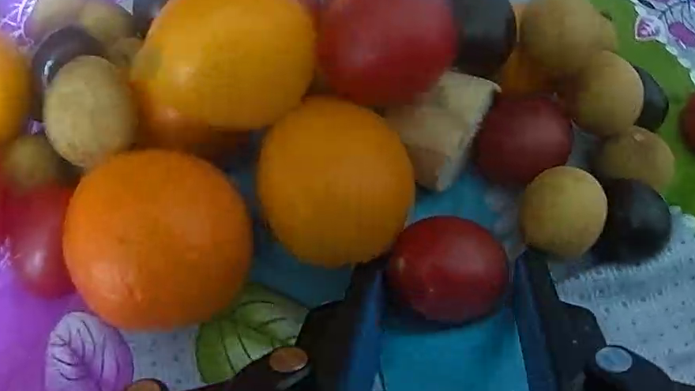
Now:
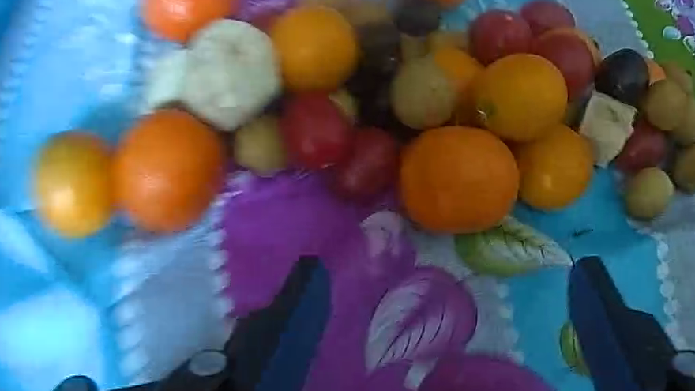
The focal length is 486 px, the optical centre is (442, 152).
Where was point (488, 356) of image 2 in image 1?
out of view
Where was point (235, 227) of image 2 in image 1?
out of view
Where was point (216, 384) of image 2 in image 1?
on the gripper
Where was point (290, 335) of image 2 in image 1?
on the gripper
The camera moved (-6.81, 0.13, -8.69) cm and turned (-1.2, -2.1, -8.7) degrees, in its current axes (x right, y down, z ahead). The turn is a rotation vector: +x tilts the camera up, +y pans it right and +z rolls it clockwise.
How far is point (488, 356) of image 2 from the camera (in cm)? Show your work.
Same point in image 1: out of view, so can't triangulate
Depth by eye ≈ 16.5 cm
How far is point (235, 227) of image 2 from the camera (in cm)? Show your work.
Same point in image 1: out of view, so can't triangulate
Depth by eye ≈ 16.4 cm
